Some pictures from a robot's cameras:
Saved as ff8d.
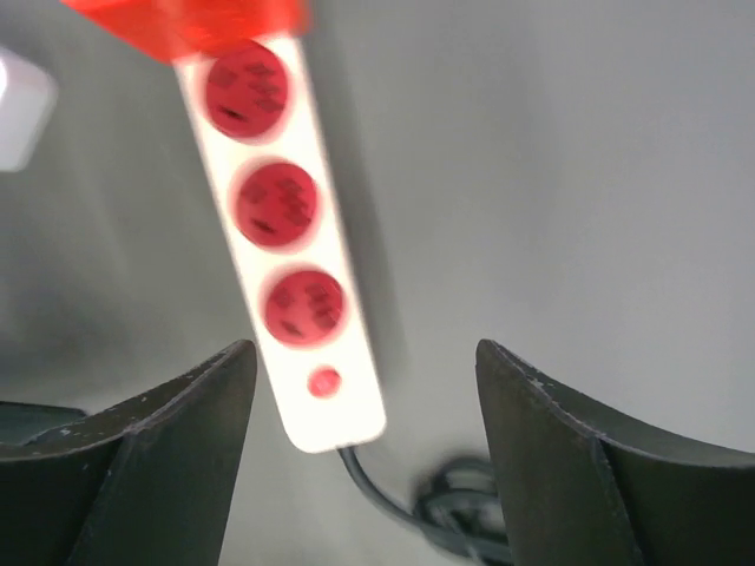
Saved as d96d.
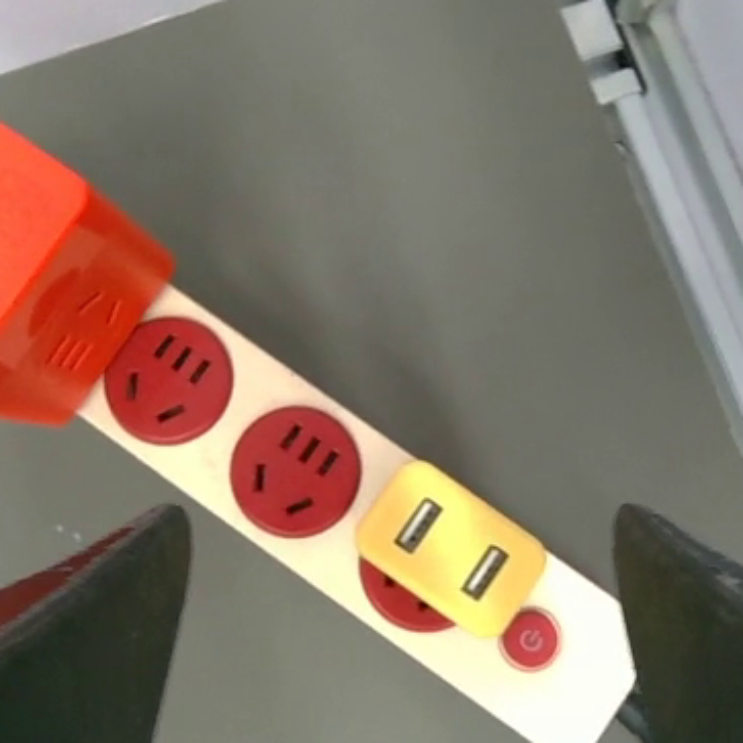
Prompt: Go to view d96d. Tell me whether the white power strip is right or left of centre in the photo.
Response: right

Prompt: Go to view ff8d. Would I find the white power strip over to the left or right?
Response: left

